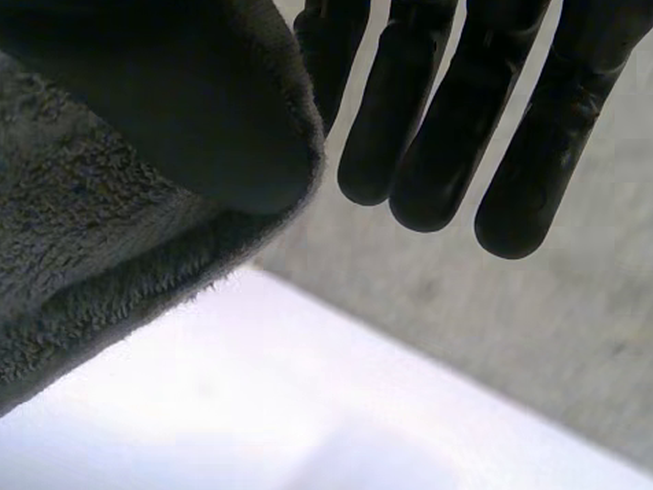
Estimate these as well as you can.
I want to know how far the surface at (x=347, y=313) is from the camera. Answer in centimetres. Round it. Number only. 64
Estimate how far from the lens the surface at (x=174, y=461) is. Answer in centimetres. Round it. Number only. 40
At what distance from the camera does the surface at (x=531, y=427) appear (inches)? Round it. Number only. 22
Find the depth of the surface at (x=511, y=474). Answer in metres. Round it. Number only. 0.48
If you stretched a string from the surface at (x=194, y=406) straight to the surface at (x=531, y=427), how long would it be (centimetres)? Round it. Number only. 34
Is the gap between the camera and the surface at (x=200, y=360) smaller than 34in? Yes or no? Yes
